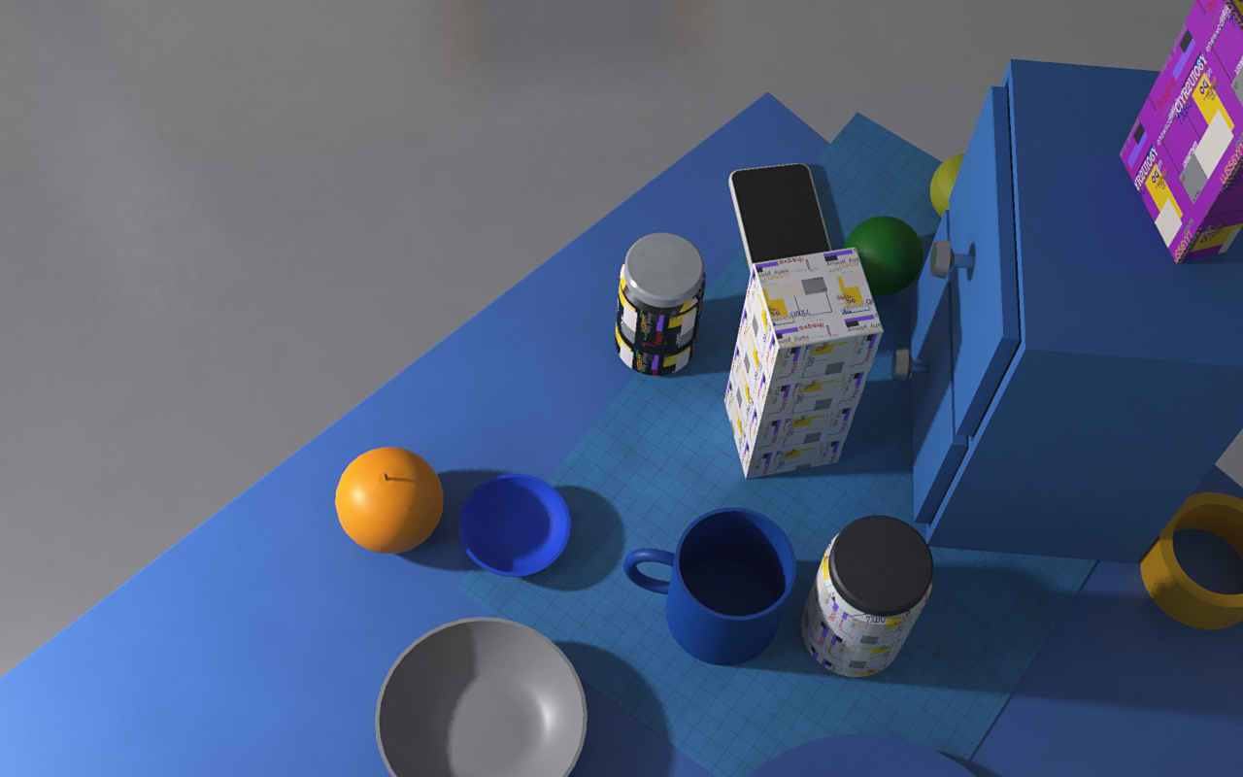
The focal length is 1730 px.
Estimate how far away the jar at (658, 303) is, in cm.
135.0
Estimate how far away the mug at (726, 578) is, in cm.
132.7
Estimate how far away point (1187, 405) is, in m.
1.14
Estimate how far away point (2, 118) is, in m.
2.34
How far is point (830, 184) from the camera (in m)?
1.53
